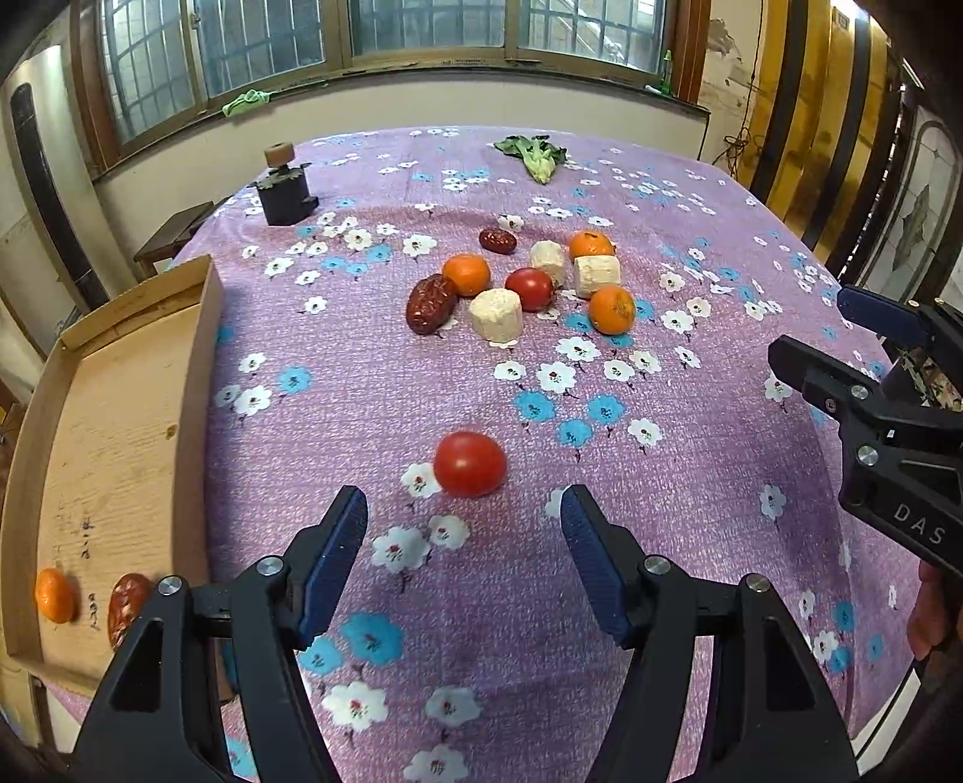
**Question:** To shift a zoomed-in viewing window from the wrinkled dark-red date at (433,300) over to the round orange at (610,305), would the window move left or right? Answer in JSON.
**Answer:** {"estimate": "right"}

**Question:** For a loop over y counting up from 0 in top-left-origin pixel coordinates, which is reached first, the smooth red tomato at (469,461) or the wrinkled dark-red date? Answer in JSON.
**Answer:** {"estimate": "the wrinkled dark-red date"}

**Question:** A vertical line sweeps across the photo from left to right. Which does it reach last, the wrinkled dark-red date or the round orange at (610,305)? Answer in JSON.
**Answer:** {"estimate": "the round orange"}

